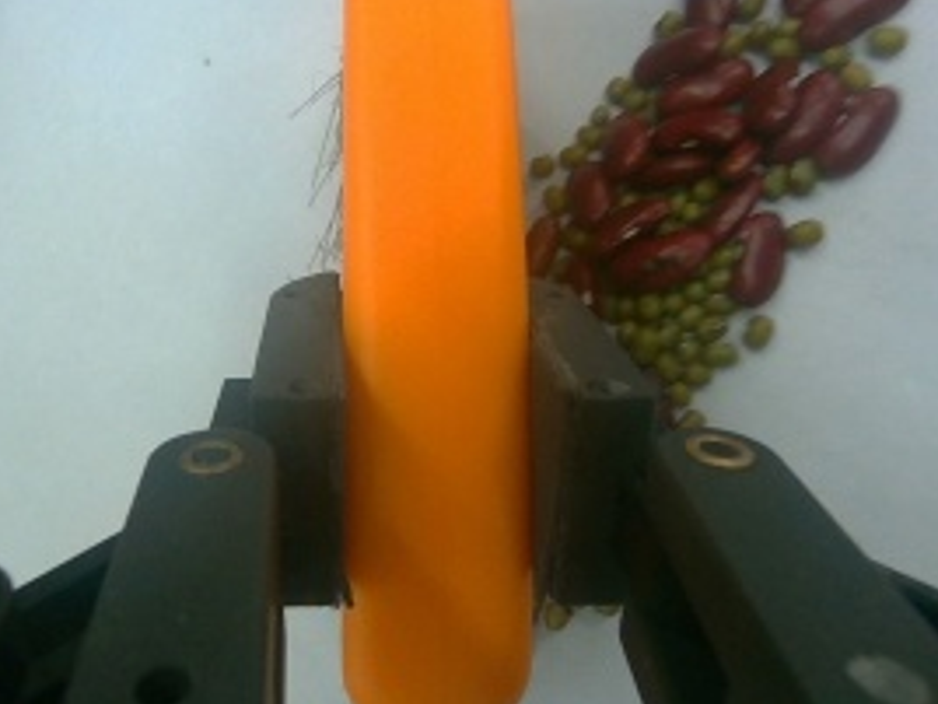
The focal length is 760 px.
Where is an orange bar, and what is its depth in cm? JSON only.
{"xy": [439, 621], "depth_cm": 8.8}
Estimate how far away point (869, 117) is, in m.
0.118
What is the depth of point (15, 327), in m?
0.227
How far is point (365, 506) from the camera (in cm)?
8.8
